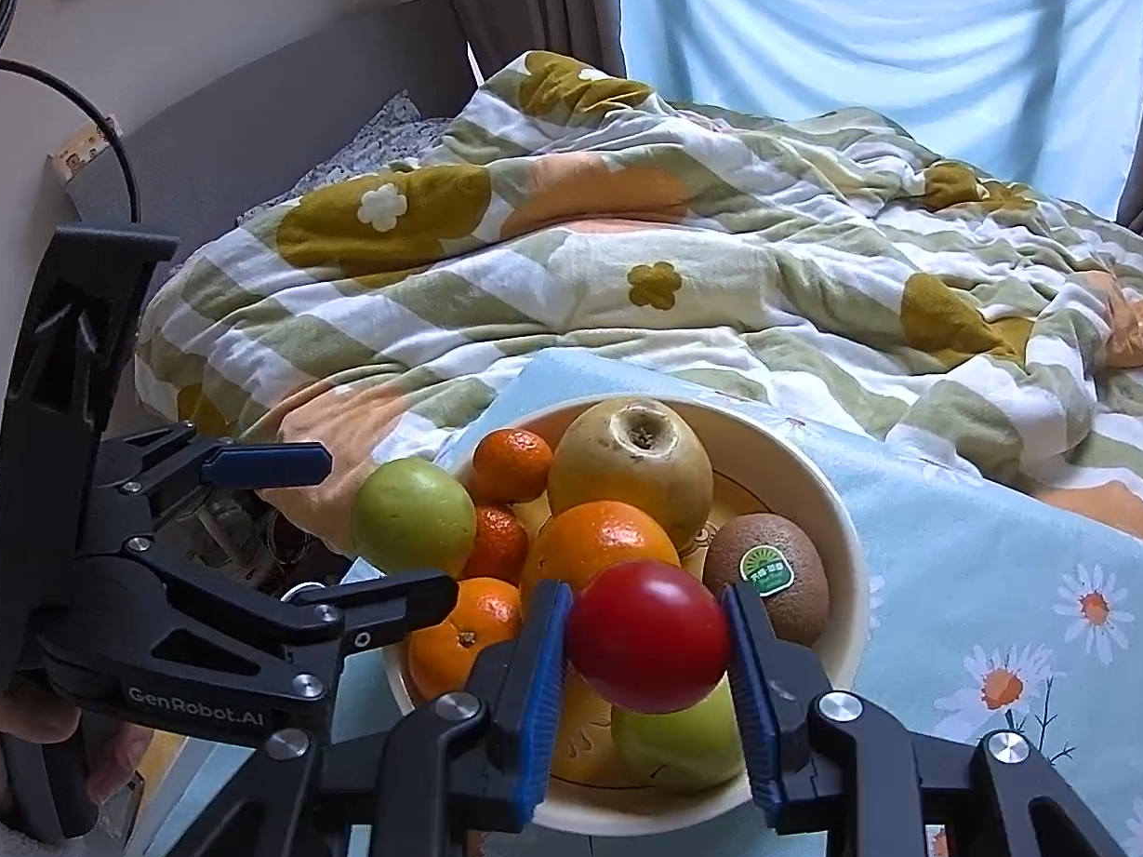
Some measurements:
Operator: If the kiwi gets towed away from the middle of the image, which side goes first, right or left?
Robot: right
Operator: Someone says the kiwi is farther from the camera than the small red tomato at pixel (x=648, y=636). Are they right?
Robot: yes
